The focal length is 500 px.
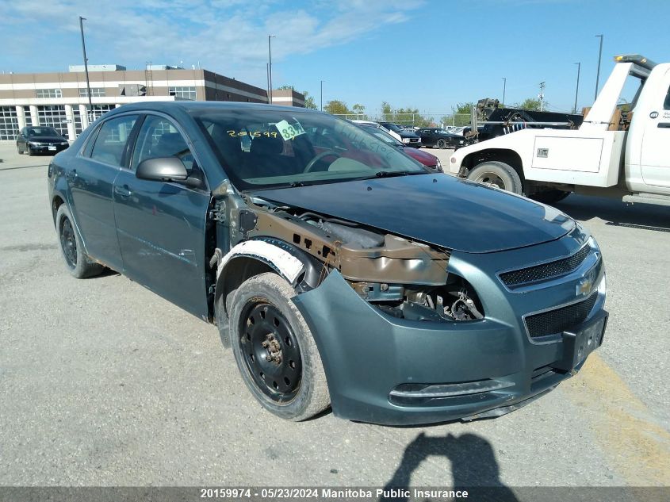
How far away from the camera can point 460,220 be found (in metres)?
2.53

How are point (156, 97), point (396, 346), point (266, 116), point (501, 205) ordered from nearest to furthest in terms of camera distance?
1. point (396, 346)
2. point (501, 205)
3. point (266, 116)
4. point (156, 97)

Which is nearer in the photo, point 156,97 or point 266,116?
point 266,116

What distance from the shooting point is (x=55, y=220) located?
525cm

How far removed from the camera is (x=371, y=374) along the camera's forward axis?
7.09ft

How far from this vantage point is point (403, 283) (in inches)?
87.6

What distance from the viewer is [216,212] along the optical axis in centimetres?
295

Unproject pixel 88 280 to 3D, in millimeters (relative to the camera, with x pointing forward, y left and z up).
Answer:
(5043, 2500, -297)

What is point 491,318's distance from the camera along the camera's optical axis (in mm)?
2133

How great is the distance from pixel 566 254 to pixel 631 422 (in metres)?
1.05

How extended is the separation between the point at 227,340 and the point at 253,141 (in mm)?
1312

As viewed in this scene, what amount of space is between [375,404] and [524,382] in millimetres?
667

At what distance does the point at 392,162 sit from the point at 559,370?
2032 mm

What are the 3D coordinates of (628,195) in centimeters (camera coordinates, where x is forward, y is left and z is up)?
(723, -426, 81)

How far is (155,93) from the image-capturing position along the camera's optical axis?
56.2 metres

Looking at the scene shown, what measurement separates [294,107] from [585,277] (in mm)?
2768

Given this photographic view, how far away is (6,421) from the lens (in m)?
2.71

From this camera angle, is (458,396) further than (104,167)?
No

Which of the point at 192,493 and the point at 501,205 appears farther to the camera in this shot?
the point at 501,205

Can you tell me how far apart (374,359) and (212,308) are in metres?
1.39

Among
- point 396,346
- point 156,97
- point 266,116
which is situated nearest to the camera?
point 396,346

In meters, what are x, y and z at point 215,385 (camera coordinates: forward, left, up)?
(3.06, 0.74, -0.82)

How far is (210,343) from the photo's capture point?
3.60 m
